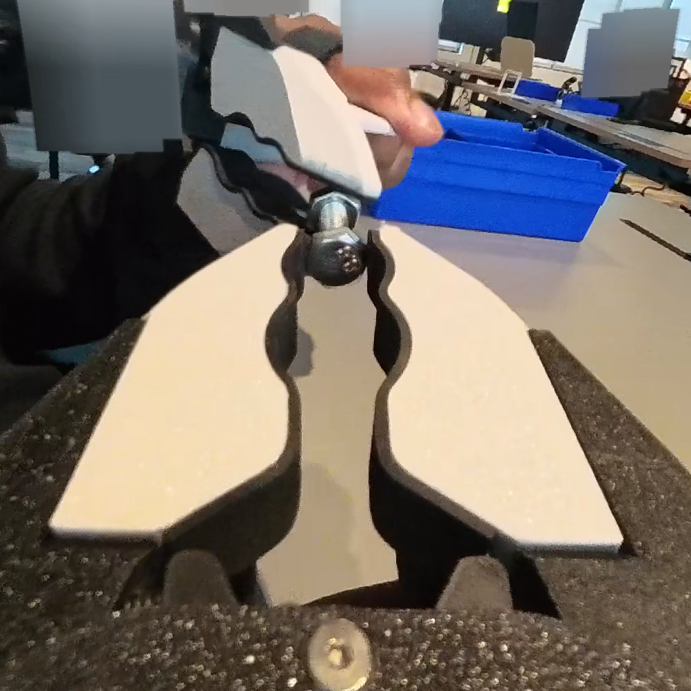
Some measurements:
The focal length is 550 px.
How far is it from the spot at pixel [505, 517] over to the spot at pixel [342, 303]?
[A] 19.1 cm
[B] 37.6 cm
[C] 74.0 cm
B
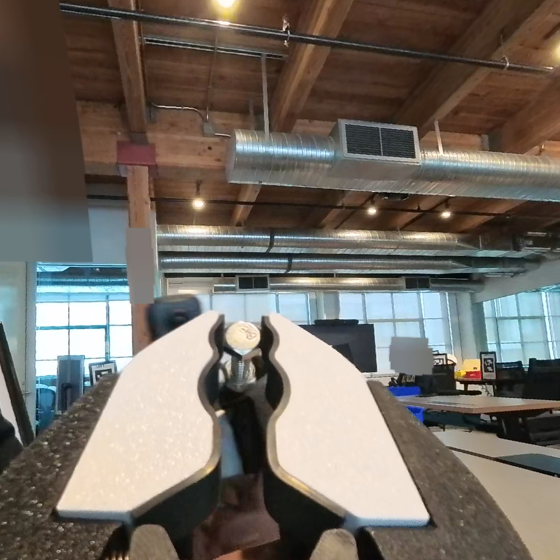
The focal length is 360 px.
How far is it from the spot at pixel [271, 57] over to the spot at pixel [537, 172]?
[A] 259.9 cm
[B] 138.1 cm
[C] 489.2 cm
A
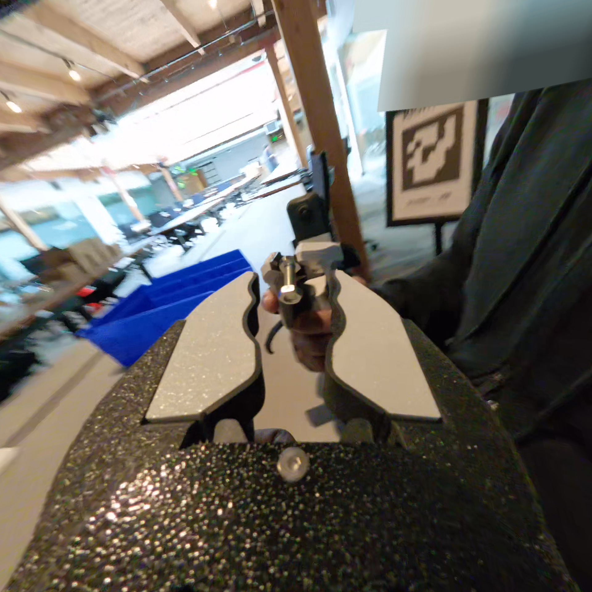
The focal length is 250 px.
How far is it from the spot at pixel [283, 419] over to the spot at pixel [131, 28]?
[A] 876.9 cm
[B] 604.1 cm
B
